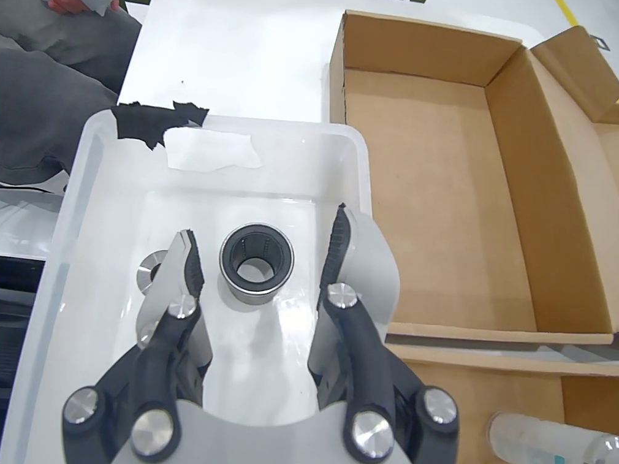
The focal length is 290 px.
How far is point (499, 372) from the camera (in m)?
0.248
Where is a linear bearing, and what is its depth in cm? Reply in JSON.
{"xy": [255, 292], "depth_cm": 19.5}
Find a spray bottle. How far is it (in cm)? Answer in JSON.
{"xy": [561, 459], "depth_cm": 16.4}
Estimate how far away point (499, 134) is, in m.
0.333
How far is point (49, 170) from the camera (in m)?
0.483
